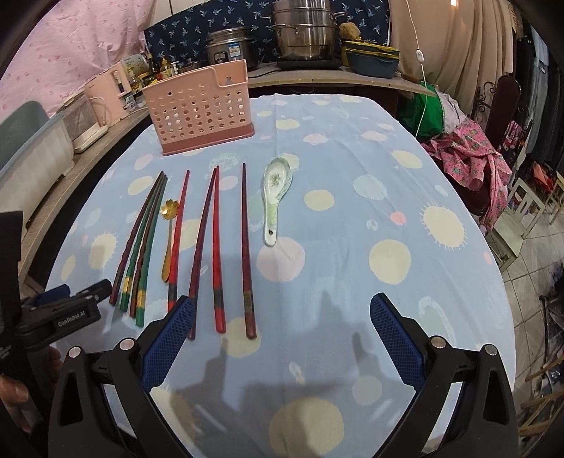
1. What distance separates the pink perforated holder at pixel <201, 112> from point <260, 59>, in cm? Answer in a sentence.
The Euclidean distance from the pink perforated holder at pixel <201, 112> to point <260, 59> measures 107.1 cm.
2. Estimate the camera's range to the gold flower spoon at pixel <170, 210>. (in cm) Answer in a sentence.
The gold flower spoon at pixel <170, 210> lies at roughly 25.1 cm from the camera.
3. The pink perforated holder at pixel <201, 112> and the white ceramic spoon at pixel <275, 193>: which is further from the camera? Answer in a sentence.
Out of the pink perforated holder at pixel <201, 112> and the white ceramic spoon at pixel <275, 193>, the one further from the camera is the pink perforated holder.
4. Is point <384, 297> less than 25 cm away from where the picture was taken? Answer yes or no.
yes
